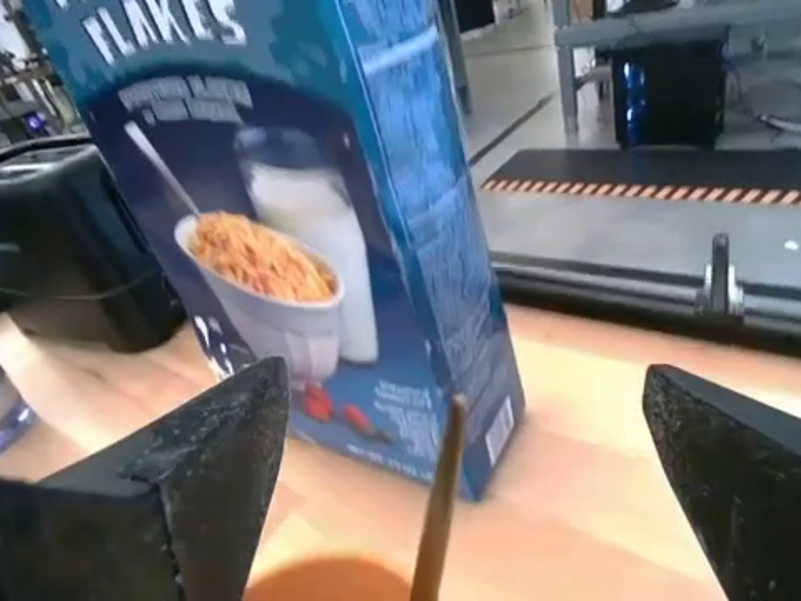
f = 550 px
Compute the displacement from the fingertips to the orange cup at 324,578 in the end-effector frame. Answer in inches. Answer in JSON. Count left and up and forward as positive. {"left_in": 1.6, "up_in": -2.6, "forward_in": 0.6}
Find the gripper displacement, left-right and up-down in the camera view, that aligns it with the box at 267,107. Answer in inches. Answer in JSON. Positive means left and up. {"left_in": 2.7, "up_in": 2.0}
How much reach is still needed along the approach axis to get level with the box at 267,107 (inches)? Answer in JSON. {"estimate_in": 4.1}
